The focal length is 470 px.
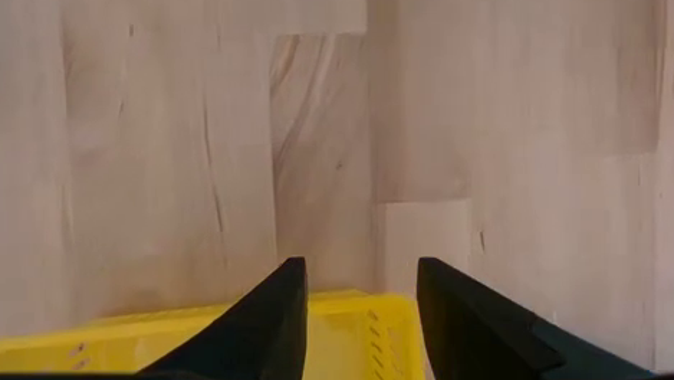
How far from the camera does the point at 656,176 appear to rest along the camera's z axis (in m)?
0.23

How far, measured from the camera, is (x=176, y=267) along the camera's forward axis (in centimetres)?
21.0

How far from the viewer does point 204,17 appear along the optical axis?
208mm

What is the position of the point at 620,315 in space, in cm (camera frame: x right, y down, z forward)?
(13.7, 6.1, 22.7)

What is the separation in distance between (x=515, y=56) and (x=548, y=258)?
96 mm

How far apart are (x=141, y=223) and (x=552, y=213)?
0.627ft

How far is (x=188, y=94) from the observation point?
0.683 ft

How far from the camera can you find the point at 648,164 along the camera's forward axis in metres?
0.23

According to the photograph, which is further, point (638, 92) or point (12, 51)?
point (638, 92)

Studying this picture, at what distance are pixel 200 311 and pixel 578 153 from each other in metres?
0.19

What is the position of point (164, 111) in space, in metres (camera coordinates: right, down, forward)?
(-0.078, -0.035, 0.208)

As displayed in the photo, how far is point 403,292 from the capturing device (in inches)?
8.61

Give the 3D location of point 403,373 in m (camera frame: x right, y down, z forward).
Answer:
(0.025, 0.069, 0.174)

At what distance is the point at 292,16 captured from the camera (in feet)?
0.69

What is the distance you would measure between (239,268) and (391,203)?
0.08 meters

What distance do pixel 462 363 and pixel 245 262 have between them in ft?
0.48

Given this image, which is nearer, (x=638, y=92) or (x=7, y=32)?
(x=7, y=32)

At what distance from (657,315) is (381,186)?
150mm

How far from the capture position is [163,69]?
8.15 inches

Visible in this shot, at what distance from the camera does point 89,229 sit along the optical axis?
0.21 meters
